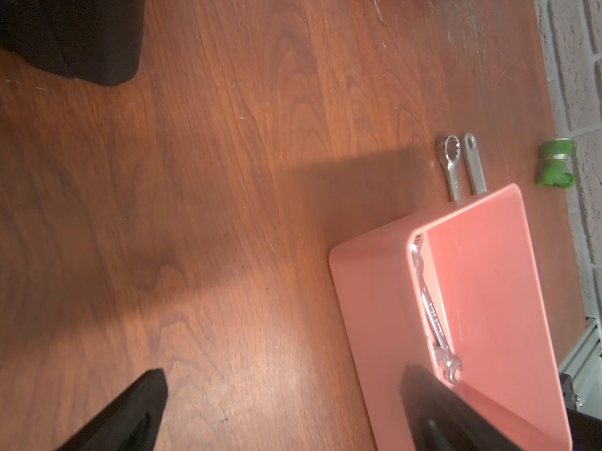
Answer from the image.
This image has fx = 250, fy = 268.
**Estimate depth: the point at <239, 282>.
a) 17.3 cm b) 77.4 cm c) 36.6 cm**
a)

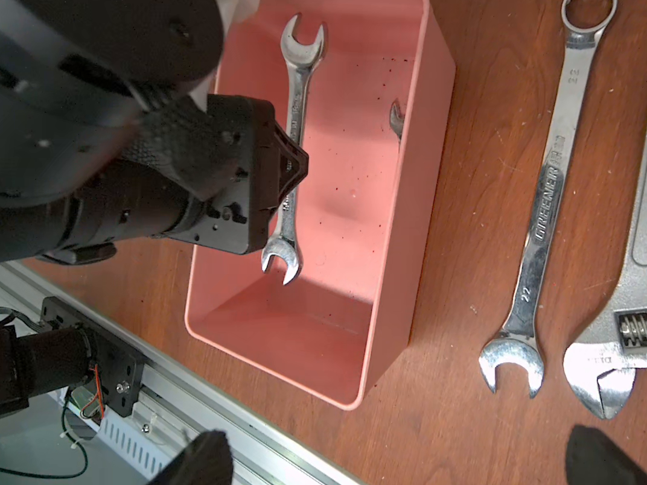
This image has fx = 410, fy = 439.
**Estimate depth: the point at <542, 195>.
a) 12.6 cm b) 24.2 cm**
b)

